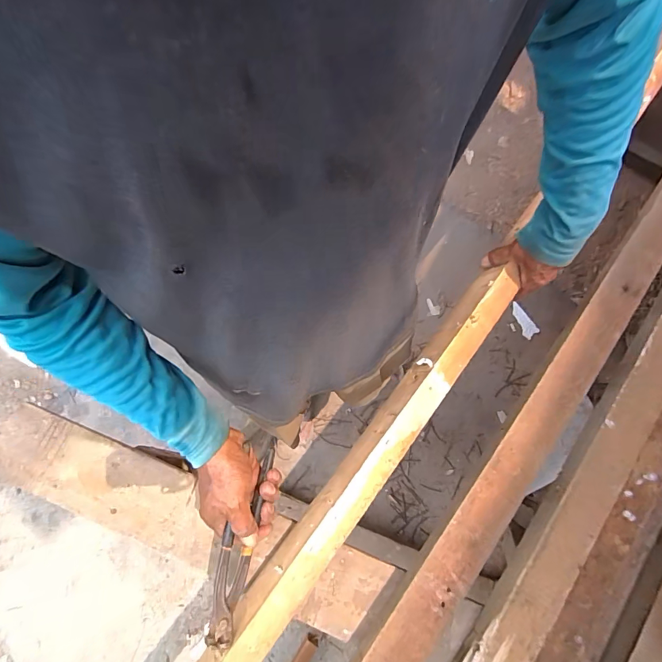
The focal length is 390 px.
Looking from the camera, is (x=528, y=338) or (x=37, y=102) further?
(x=528, y=338)

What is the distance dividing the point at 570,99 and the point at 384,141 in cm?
31.0

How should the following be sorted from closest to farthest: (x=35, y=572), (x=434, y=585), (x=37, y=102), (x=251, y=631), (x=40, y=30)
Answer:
(x=40, y=30)
(x=37, y=102)
(x=251, y=631)
(x=434, y=585)
(x=35, y=572)

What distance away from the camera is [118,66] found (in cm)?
14.8

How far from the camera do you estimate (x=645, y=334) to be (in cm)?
58.9

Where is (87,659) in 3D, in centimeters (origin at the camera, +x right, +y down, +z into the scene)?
(-70.8, 95.7, 100.2)

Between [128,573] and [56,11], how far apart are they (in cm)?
139.7

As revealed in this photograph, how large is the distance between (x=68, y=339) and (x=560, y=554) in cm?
59.7

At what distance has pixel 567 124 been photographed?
1.411ft

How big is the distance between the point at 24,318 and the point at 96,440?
0.889ft

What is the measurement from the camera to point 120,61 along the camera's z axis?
14.7 cm

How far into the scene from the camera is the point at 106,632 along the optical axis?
1.033 meters

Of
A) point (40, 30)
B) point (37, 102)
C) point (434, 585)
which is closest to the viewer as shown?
point (40, 30)

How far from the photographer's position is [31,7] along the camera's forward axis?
13.5 centimetres

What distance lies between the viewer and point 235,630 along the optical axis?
1.305ft

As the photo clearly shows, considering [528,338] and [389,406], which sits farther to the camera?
[528,338]

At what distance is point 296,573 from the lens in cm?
41.5

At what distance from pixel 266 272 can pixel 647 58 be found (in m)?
0.403

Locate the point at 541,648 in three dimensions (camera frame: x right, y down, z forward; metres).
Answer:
(0.245, 0.373, 0.415)

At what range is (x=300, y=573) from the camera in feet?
1.367

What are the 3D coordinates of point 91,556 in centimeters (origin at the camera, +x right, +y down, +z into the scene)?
(-74.0, 70.2, 110.8)

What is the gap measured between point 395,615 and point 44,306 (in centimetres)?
48.3

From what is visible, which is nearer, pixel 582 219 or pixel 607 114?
pixel 607 114
